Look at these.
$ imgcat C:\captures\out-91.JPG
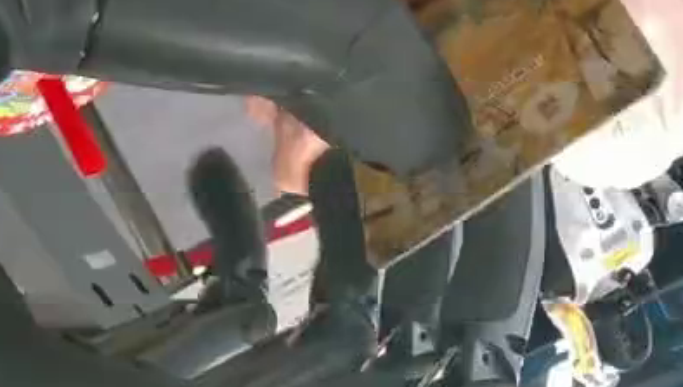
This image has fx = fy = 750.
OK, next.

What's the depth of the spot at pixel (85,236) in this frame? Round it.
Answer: 1.3 m
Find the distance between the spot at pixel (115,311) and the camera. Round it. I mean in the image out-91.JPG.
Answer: 1.3 m
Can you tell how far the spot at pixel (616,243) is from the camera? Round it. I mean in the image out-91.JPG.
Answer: 1.8 m
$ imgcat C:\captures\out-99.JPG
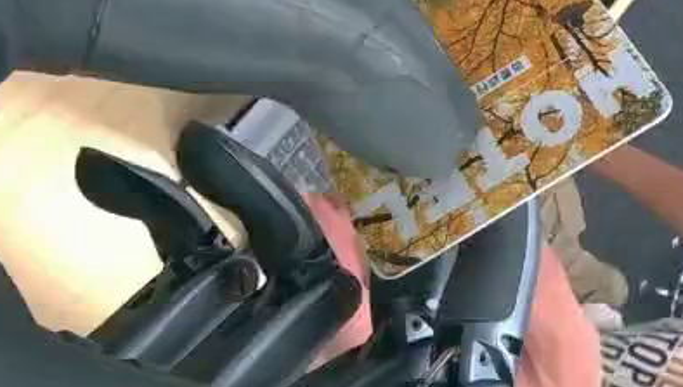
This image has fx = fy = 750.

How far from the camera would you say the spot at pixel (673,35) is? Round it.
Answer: 2.0 m
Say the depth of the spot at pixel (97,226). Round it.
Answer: 0.4 m
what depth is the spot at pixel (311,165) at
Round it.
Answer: 0.5 m
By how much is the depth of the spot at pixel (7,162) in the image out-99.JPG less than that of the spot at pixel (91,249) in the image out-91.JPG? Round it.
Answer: 0.9 m
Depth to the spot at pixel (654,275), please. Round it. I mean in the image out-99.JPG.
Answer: 2.1 m
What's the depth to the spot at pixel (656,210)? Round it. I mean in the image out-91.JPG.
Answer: 2.0 m
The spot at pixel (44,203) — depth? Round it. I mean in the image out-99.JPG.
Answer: 0.4 m
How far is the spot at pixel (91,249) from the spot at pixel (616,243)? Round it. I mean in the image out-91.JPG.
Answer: 1.2 m
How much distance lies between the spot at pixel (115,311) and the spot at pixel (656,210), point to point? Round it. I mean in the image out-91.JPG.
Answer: 1.4 m
